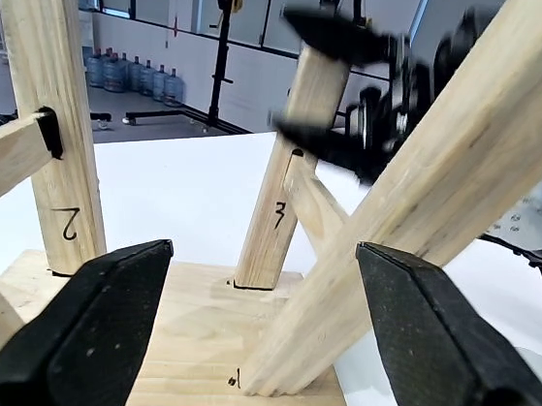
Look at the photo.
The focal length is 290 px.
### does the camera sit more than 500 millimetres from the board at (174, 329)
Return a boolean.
false

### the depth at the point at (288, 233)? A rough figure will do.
236 millimetres

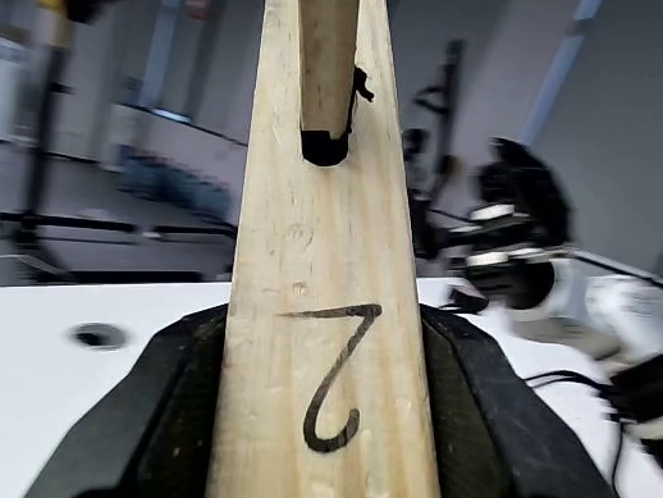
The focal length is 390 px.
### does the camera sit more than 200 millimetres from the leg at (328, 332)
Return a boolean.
false

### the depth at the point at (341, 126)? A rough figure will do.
97 millimetres

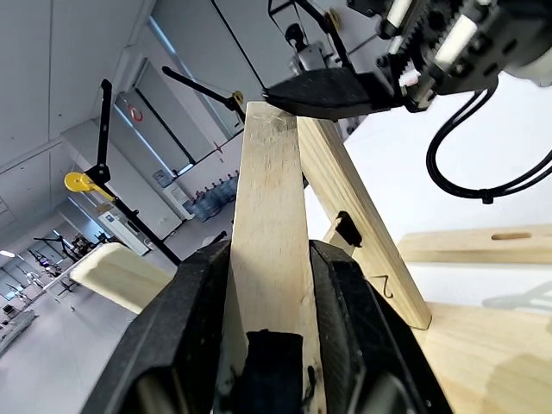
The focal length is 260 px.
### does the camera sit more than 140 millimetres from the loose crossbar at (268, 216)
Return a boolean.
false

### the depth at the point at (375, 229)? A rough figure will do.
217 millimetres

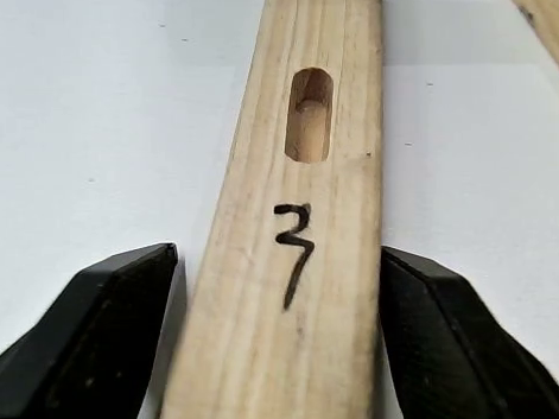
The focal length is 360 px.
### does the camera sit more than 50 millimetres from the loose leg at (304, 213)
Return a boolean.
true

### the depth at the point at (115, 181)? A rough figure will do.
116 millimetres

